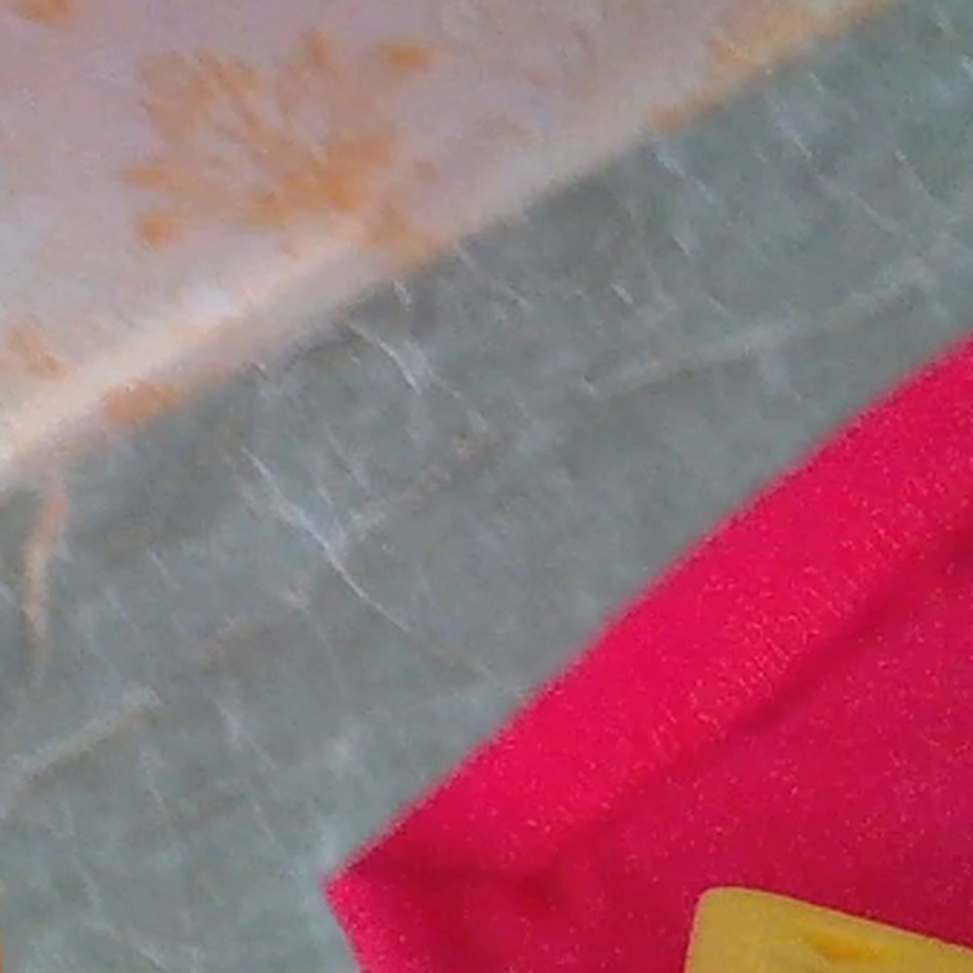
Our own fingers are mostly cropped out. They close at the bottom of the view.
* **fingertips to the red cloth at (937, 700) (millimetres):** 97
